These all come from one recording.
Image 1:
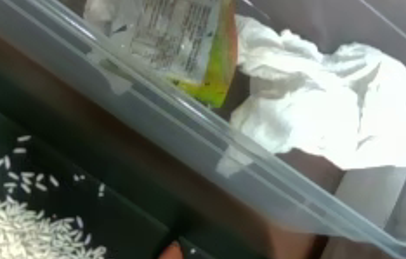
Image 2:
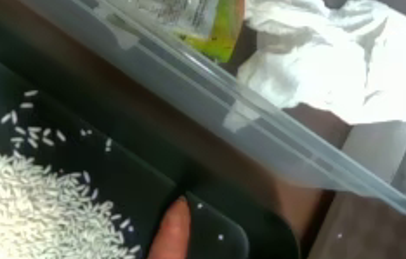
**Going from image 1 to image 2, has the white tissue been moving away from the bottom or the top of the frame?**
the bottom

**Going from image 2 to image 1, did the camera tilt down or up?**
up

